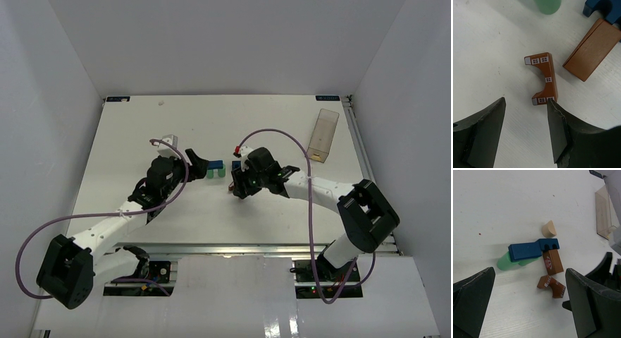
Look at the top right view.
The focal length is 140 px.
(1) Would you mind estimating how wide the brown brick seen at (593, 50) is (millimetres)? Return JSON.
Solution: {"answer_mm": 29}
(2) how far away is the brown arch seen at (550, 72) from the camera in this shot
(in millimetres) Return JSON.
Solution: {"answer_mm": 155}
